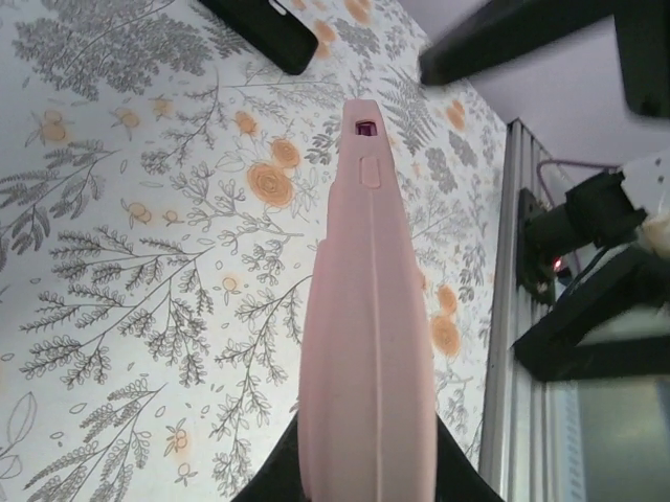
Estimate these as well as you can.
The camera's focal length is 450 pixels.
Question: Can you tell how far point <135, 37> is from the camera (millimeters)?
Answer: 330

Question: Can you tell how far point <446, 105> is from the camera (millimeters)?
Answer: 641

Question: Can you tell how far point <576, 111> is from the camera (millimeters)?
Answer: 780

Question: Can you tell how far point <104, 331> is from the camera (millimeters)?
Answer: 232

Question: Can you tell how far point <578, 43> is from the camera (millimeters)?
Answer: 704

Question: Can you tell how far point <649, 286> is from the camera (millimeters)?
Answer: 154

